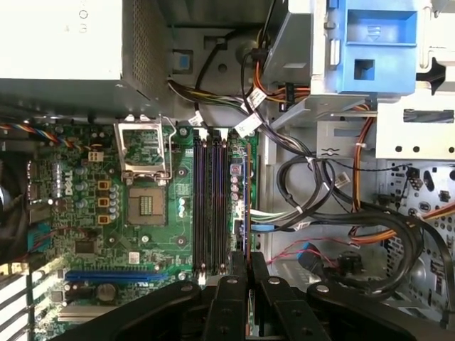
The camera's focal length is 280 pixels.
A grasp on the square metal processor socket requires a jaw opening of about 4 cm.
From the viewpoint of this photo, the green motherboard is 31 cm away.
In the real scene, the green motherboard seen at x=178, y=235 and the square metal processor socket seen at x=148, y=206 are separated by 5 cm, point to point.
